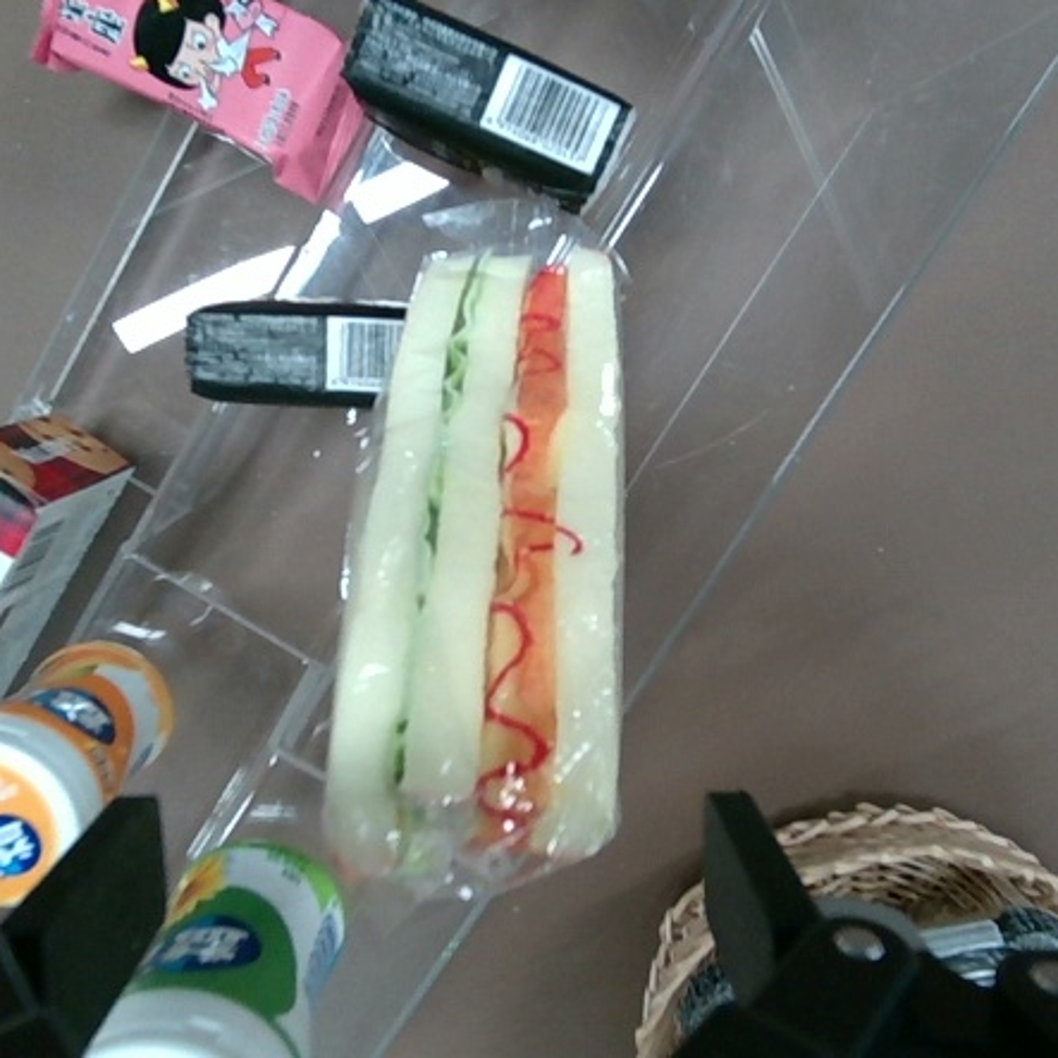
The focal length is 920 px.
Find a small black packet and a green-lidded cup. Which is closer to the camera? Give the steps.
Small black packet: at (292, 349), depth: about 25.0 cm
Green-lidded cup: at (232, 946), depth: about 22.1 cm
Compare the depths: 22.1 < 25.0
Closer: green-lidded cup
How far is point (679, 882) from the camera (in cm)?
42.8
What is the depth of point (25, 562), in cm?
30.5
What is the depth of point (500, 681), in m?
0.164
